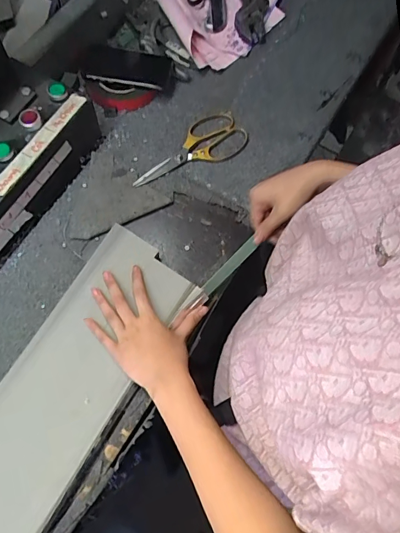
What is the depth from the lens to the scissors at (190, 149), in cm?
66.4
